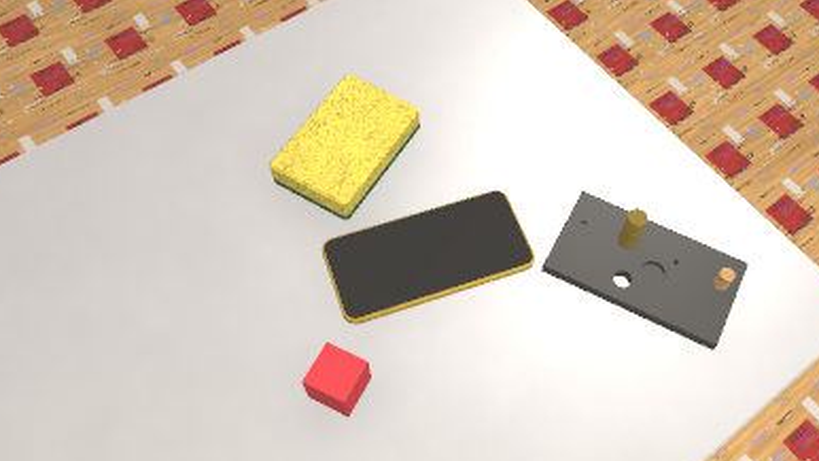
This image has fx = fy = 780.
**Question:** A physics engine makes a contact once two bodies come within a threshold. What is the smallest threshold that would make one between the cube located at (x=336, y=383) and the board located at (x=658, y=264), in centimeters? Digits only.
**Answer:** 15.5

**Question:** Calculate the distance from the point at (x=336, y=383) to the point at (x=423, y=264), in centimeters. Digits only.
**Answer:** 12.1

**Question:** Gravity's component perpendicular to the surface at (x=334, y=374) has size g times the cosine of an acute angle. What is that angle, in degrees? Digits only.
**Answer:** 0

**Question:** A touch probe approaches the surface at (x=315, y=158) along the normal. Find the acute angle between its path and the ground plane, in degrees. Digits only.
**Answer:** 90

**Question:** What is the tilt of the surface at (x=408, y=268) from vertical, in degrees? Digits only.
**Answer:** 90

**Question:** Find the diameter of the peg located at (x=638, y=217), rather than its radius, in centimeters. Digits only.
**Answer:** 1.5

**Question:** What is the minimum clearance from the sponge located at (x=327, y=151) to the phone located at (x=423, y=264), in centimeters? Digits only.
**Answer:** 1.5

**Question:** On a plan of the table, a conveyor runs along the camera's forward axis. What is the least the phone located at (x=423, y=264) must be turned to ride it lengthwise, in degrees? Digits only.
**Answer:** 74

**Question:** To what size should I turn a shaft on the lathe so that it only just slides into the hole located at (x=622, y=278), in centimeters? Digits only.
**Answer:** 1.4

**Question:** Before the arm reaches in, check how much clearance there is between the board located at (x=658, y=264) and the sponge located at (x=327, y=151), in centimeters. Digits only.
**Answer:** 14.9

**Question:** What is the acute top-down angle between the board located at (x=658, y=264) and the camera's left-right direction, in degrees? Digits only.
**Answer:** 29

